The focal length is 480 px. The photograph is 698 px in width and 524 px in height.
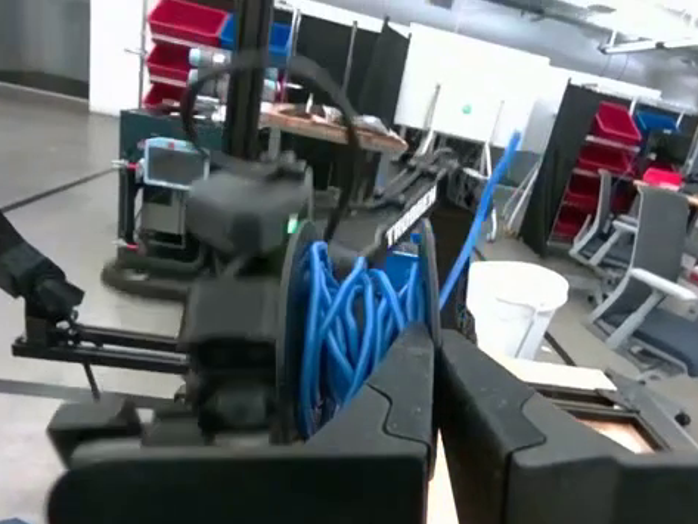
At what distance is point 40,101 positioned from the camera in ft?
19.504

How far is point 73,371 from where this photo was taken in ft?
6.136

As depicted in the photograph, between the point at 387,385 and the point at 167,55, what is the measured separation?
4.130 meters

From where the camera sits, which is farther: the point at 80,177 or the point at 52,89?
the point at 52,89

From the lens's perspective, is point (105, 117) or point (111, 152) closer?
point (111, 152)

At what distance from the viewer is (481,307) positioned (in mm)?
1862

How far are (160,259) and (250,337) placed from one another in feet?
8.368

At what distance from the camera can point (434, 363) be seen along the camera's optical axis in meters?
0.084

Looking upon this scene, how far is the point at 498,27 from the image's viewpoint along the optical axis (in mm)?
4901

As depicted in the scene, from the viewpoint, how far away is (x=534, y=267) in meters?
2.021

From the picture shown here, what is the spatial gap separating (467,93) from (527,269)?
320.7cm

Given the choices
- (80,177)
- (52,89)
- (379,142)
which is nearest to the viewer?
(379,142)

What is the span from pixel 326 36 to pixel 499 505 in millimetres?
4195

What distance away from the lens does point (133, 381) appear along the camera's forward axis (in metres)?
1.879

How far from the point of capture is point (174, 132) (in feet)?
7.549

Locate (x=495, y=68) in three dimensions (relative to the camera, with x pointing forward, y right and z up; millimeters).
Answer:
(4617, 1450, 1913)

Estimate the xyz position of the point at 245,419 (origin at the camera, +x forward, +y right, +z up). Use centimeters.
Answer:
(24.9, -5.2, -8.1)

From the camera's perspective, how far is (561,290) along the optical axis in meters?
1.893

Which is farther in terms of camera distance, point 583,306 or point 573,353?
point 583,306

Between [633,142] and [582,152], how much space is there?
18.47 inches

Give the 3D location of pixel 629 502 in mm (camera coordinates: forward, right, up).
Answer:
(34, 21, -18)

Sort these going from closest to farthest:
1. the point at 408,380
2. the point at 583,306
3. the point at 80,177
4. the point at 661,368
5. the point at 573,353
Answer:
the point at 408,380 → the point at 661,368 → the point at 573,353 → the point at 583,306 → the point at 80,177

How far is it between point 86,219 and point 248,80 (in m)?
3.076
